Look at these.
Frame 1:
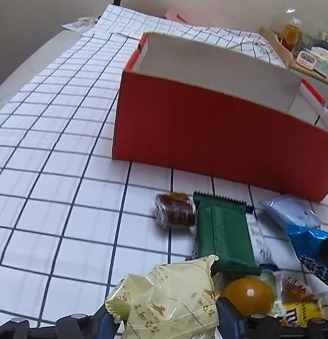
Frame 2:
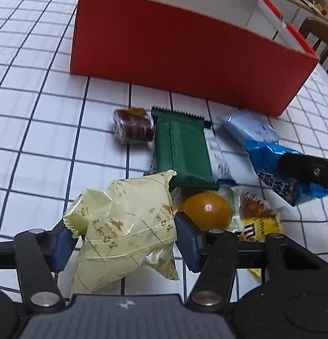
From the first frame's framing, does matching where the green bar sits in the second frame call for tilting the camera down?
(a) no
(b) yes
(b) yes
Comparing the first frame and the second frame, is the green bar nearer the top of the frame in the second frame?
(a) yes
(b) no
(a) yes
